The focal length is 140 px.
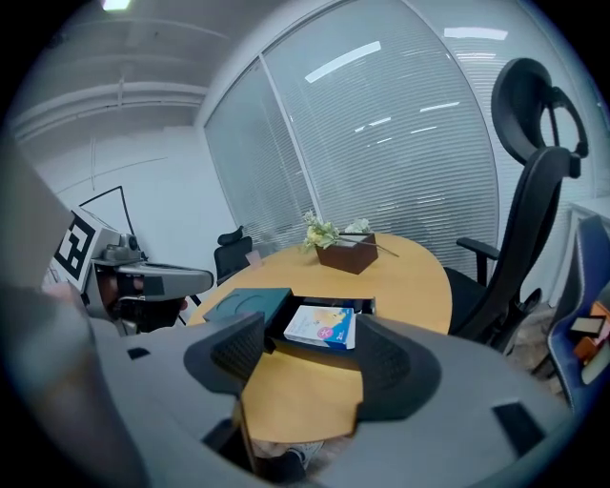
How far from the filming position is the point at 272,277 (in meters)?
0.612

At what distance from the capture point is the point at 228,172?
128.4 centimetres

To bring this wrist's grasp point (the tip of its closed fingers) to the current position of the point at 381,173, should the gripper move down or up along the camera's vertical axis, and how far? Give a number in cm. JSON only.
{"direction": "up", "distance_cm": 42.1}

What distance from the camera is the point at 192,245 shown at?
125.2 cm

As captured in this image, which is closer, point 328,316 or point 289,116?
point 328,316

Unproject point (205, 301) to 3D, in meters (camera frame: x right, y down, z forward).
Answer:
(-0.487, 0.278, 0.567)

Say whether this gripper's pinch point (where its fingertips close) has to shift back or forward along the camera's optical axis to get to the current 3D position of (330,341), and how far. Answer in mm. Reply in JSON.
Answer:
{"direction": "forward", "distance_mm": 113}

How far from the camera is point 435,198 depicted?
56.6 cm

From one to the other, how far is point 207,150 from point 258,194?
39.62 inches

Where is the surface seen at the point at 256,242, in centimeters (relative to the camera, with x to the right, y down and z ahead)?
(-54.5, -0.6, 147.5)

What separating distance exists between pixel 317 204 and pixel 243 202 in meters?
0.830

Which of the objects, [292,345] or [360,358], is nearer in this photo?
[360,358]

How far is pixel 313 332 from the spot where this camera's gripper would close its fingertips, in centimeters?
18.9

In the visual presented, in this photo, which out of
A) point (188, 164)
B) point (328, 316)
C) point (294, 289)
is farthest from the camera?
point (188, 164)

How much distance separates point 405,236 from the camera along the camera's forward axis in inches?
28.47

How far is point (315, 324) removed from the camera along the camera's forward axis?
0.886 feet

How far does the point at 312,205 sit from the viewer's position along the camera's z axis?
0.972 meters

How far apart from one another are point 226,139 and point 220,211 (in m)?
0.768

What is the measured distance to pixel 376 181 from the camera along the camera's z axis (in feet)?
2.303

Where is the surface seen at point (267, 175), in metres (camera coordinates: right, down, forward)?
(-0.325, -0.538, 1.061)

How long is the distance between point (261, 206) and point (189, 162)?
3.625ft

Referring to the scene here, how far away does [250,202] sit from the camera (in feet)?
4.210

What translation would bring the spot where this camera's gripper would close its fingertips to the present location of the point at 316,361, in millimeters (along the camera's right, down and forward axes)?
(22, 150, 97)

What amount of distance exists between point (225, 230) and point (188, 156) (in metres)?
0.992

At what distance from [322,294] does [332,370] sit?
0.704ft

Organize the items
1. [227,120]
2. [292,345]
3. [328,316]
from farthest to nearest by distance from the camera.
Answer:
1. [227,120]
2. [328,316]
3. [292,345]

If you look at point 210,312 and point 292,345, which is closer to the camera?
point 292,345
